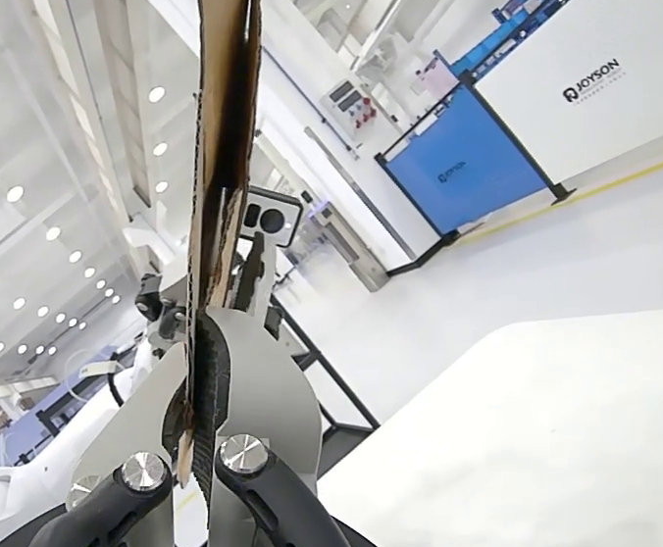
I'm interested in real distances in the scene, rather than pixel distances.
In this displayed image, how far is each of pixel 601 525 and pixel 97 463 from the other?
0.400 m

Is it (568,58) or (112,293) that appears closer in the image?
(568,58)

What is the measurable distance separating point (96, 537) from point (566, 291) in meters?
2.594

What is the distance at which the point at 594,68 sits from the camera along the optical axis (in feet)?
10.162

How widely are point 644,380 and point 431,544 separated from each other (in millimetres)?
250

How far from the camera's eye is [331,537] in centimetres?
7.2

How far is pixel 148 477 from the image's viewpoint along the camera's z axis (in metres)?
0.076

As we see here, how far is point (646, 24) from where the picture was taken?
2.782 metres

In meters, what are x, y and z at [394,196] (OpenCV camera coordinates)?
(0.532, -0.679, 4.597)

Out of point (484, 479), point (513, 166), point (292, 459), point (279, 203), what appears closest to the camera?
point (292, 459)

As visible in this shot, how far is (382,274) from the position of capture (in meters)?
4.882

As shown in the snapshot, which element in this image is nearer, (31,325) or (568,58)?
(568,58)

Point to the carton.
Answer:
(225,125)

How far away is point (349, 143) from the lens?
430.0cm

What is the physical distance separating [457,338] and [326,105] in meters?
2.428

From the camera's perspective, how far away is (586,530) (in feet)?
1.209

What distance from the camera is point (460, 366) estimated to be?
0.766 m

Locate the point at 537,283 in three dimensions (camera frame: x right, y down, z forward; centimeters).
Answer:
(103.5, 6.4, 268.9)
